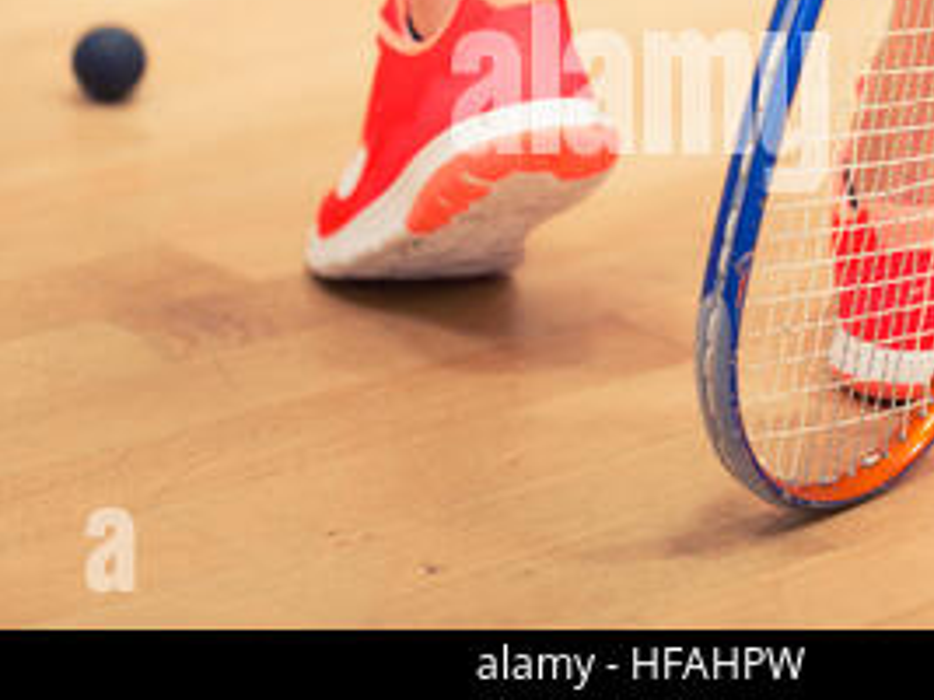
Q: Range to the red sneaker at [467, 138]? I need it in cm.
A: 164
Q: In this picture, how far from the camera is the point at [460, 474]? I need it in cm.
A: 159
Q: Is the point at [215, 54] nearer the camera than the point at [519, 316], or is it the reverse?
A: point at [519, 316]
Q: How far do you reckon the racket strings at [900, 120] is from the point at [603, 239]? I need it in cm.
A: 27
